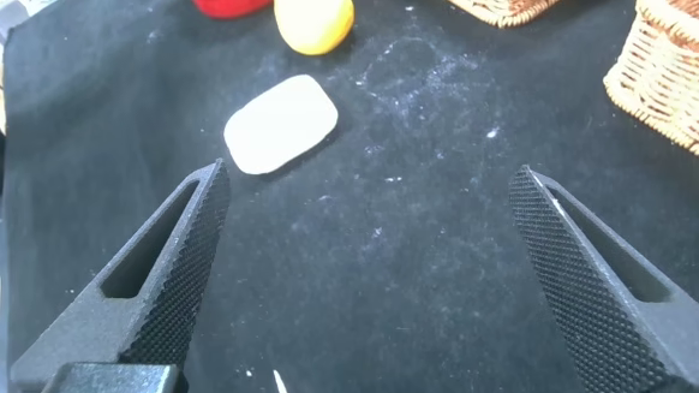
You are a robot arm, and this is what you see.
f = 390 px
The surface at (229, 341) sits 25 cm from the camera.
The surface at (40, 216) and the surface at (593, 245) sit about 44 cm from each other.
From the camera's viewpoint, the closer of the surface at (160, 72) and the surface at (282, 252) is the surface at (282, 252).
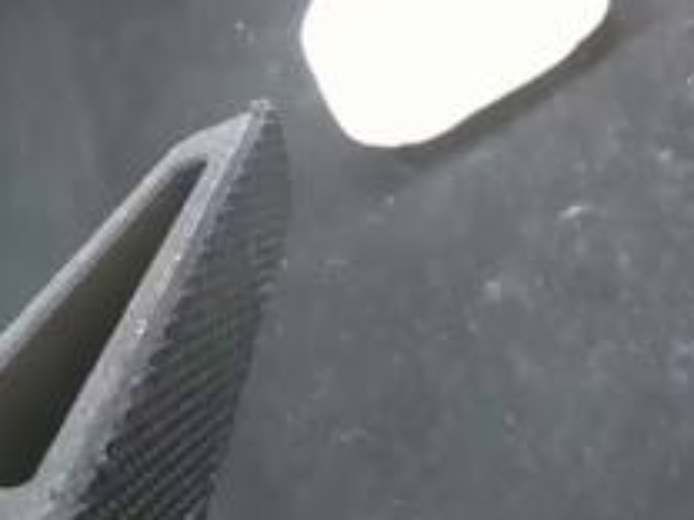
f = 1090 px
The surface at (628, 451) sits 24 cm from the camera.
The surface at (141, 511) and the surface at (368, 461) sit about 18 cm from each other.
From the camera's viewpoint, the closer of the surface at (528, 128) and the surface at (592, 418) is the surface at (592, 418).
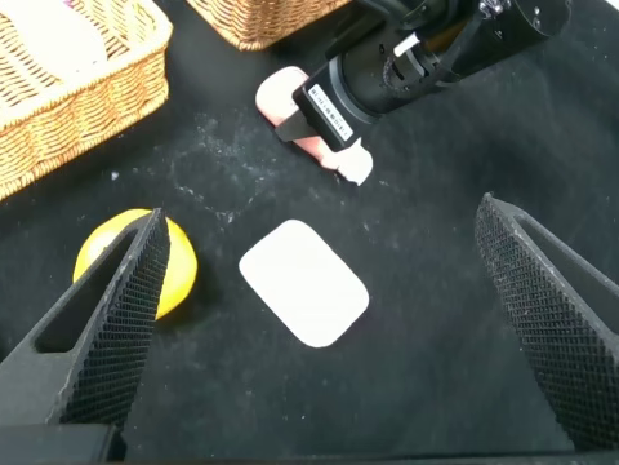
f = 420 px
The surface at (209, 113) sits 35 cm from the camera.
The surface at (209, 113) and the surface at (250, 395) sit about 23 cm from each other.
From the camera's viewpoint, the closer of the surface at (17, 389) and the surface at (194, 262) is the surface at (17, 389).
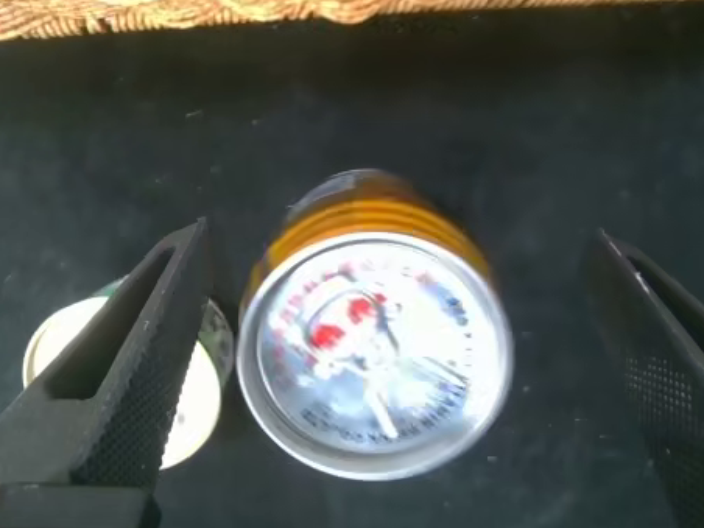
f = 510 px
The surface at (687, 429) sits 8 cm from the camera.
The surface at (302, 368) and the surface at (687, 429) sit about 7 cm from each other.
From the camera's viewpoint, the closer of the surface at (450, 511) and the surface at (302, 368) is the surface at (302, 368).
